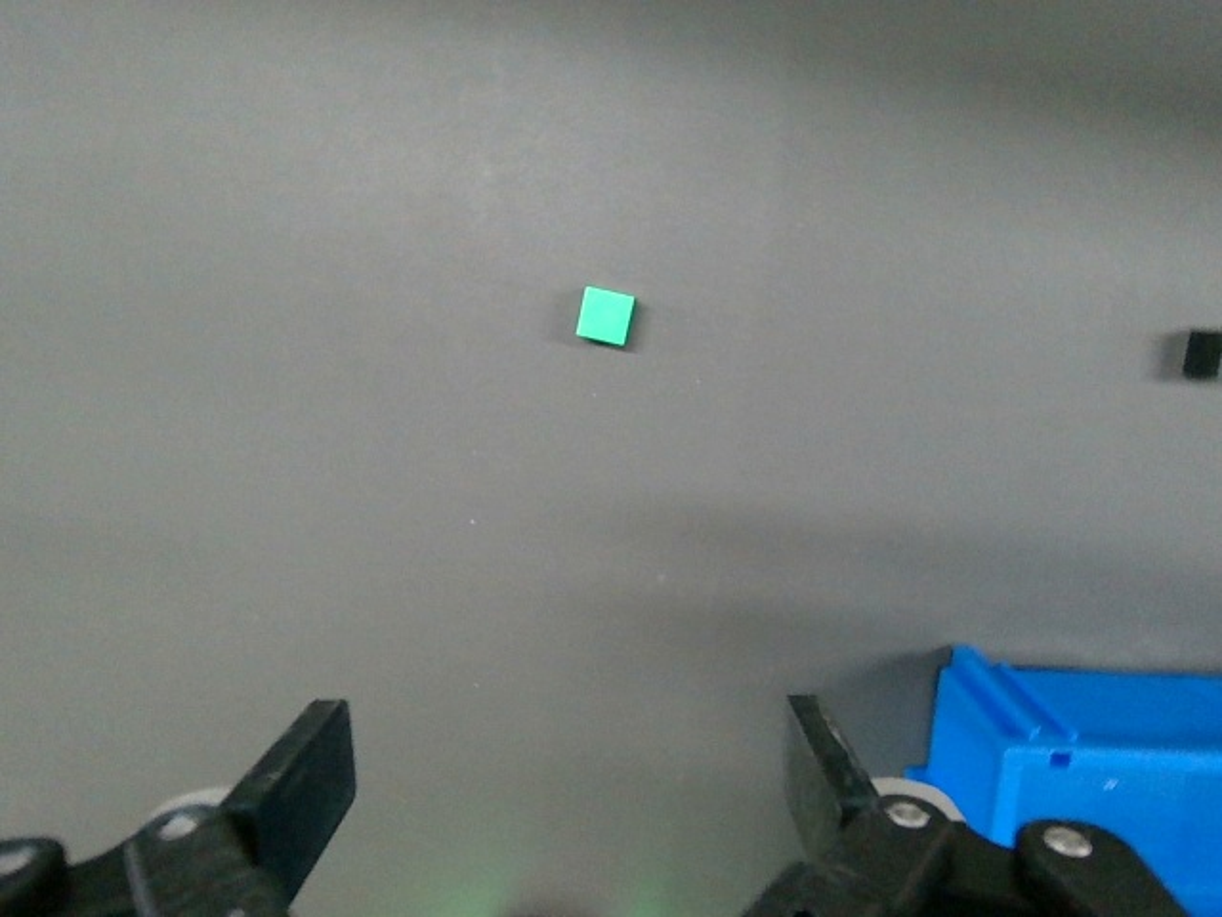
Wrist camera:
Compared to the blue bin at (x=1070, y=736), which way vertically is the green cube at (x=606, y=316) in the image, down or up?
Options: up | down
up
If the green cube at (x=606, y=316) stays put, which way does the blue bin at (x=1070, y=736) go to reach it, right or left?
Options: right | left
left
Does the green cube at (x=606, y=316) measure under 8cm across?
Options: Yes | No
Yes
